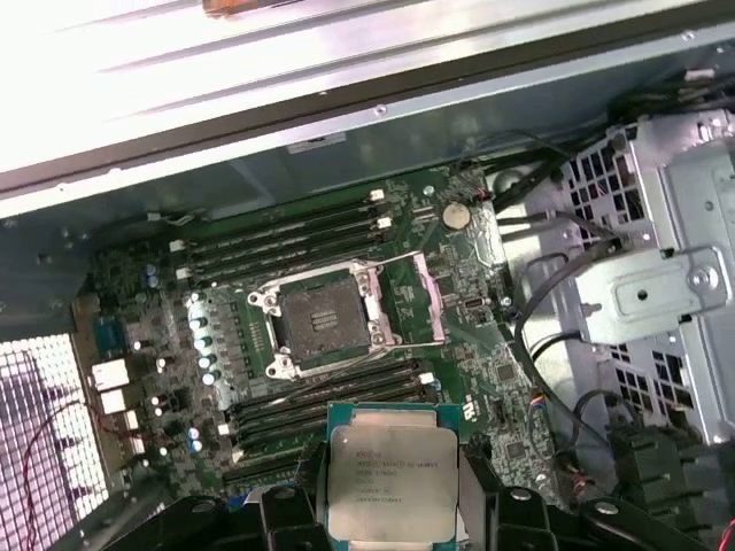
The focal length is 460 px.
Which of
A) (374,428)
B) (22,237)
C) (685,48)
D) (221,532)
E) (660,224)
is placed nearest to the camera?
(221,532)

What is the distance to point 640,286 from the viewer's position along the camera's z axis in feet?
0.86

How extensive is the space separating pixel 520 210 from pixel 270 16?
0.839ft

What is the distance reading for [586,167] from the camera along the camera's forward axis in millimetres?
320

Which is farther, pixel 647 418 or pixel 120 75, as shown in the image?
pixel 120 75

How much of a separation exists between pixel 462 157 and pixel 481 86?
139 mm

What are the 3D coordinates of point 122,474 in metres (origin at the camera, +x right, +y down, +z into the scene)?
(-0.168, 0.133, 0.311)

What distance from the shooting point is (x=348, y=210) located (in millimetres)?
339

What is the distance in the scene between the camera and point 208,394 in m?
0.34

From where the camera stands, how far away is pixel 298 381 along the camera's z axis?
0.34 meters

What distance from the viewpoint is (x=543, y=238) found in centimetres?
35.9

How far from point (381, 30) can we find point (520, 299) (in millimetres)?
242

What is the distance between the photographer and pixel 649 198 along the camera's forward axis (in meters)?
0.27

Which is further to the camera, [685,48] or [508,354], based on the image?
[508,354]

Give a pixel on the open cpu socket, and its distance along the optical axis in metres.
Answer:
(323, 320), 0.338 metres

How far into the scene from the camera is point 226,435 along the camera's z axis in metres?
0.32

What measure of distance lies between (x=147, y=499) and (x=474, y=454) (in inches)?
10.64

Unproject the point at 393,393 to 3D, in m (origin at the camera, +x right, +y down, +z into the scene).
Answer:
(0.020, 0.082, 0.335)
